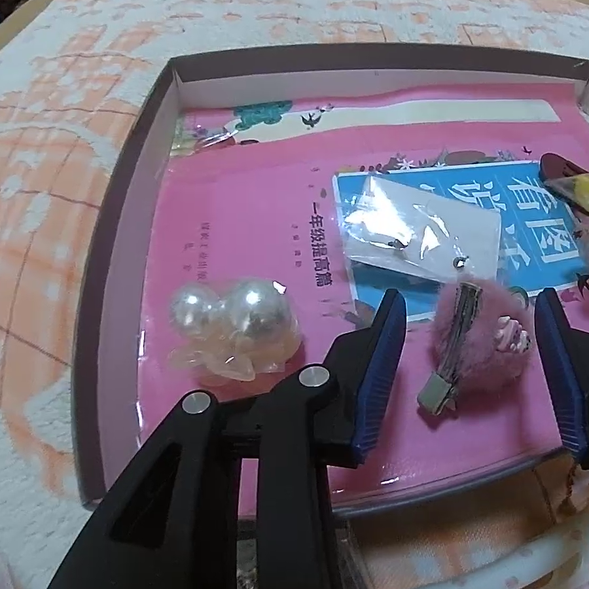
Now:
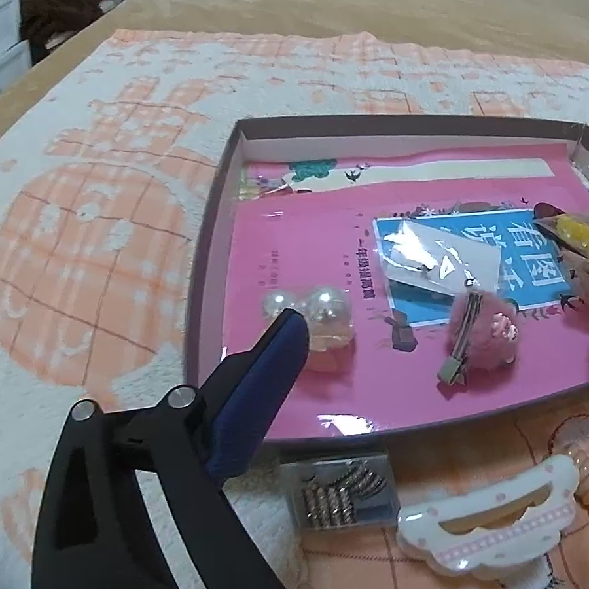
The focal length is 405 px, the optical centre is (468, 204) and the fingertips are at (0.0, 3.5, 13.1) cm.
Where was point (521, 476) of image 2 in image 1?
[537, 546]
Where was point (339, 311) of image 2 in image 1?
[272, 319]
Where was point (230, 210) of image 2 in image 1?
[156, 171]
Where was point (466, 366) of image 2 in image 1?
[458, 389]
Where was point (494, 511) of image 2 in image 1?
out of view
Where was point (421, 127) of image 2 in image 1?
[397, 58]
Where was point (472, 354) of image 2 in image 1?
[468, 375]
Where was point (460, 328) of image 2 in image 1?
[449, 334]
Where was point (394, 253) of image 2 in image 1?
[358, 224]
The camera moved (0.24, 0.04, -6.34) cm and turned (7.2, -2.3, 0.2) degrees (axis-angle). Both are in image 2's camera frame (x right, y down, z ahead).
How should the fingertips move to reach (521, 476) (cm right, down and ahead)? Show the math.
Match in image 1: (537, 546)
Lens distortion: too large to triangulate
Depth by eye: about 13.1 cm
Right of the camera: about 2.1 cm
Down from the camera: about 10.7 cm
From the fingertips = (right, down, depth) - fingertips = (2.1, 10.7, 13.1) - (0.0, 3.5, 13.1) = (2.1, 7.2, 0.0) cm
Is that point where the fingertips would close? no
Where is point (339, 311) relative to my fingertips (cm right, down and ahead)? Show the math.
Match in image 1: (272, 319)
Lens distortion: large, but it mostly cancels out here
Without the rotation = (272, 319) rotated by (-7.2, 2.3, -0.2) degrees = (284, 374)
Parallax in y = 374 - 311 = 63 px
Pixels from centre = 374 - 204 = 170 px
Depth = (focal length * move down - pixels from centre * move ahead) / parallax = (405 * 0.04 - 170 * (-6.34)) / 63 = (16.2 - (-1077.8)) / 63 = 1094 / 63 = 17.4 cm
Right of the camera: about -5.9 cm
Down from the camera: about 5.0 cm
From the fingertips = (right, down, depth) - fingertips = (-5.9, 5.0, 17.4) - (0.0, 3.5, 13.1) = (-5.9, 1.5, 4.3) cm
Is that point where the fingertips would close? no
